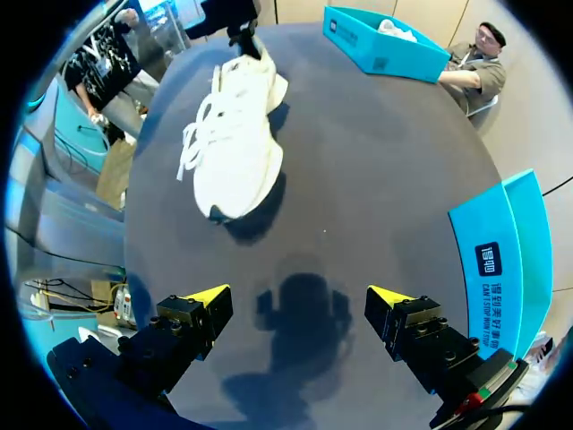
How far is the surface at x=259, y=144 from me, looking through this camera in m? Looks like 0.177 metres.
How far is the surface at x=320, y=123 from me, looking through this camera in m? Looks like 0.322 metres.
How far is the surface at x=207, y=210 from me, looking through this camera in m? Looks like 0.183 metres.
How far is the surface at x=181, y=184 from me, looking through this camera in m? Looks like 0.294 metres.
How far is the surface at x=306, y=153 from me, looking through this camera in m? Looks like 0.304 metres.
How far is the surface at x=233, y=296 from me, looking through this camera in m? Looks like 0.248 metres.
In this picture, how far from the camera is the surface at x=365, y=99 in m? 0.342 metres.
